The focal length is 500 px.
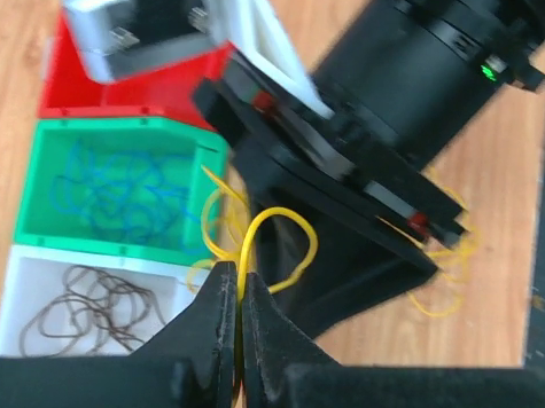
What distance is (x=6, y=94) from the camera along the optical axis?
0.59 m

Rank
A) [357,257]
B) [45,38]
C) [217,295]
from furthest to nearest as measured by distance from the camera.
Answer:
[45,38] > [357,257] > [217,295]

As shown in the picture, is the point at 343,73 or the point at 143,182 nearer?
the point at 343,73

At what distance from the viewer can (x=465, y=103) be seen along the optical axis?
6.55 inches

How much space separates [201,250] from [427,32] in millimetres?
304

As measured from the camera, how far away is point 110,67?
0.410 feet

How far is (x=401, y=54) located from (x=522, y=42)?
3.9 cm

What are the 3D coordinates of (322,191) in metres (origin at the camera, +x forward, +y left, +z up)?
(0.151, -0.015, 0.004)

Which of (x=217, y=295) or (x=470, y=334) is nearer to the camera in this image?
(x=217, y=295)

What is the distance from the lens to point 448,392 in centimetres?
3.4

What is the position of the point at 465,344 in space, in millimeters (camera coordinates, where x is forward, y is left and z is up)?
(385, -147, -108)

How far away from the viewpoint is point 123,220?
497mm

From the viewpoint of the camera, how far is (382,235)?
0.17m

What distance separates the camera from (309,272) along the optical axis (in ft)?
0.65

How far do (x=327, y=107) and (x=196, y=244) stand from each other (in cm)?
28.0

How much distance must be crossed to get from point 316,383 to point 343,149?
11.0 cm

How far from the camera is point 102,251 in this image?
407mm

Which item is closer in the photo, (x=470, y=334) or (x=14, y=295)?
(x=470, y=334)

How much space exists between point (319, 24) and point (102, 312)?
1.137ft

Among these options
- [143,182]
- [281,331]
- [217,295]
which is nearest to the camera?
[281,331]

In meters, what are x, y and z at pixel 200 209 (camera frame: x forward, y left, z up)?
(0.430, 0.064, -0.005)

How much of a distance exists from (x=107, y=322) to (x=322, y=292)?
0.33 metres

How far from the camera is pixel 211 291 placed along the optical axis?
0.12 m
